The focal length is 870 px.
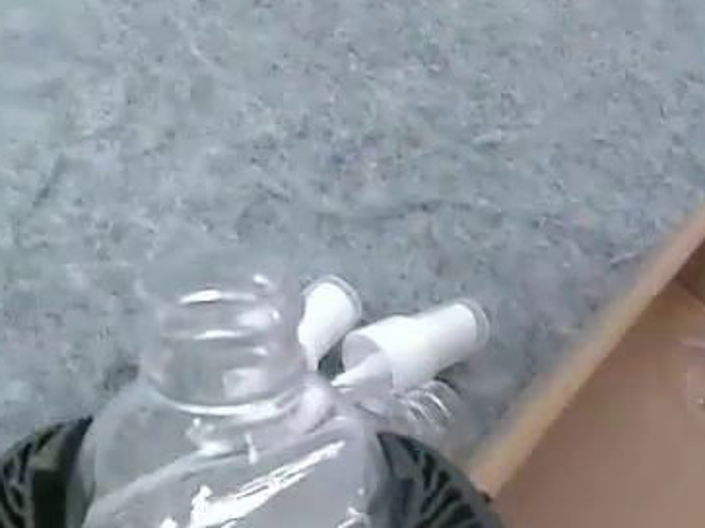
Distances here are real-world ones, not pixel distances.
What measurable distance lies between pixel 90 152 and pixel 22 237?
0.043 meters

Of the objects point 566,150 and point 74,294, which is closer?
point 74,294

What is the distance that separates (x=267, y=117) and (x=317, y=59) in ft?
0.135

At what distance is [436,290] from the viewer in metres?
0.321

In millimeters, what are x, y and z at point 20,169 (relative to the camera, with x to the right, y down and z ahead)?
(-108, -31, 277)

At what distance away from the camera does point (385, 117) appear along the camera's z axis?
1.174ft

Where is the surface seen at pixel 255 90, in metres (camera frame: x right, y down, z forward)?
(-0.038, -0.068, 0.343)

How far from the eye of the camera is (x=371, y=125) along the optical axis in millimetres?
354

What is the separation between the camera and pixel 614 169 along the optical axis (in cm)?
38.1

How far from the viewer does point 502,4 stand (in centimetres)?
41.2

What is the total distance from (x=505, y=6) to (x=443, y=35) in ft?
0.132

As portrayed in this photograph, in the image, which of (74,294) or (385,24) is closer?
(74,294)

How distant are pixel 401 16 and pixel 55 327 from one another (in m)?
0.215

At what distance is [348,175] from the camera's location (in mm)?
337

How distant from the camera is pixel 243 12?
0.363m

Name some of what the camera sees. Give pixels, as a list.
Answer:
- clear bottle (212, 509)

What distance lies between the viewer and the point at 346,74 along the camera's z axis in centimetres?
36.3
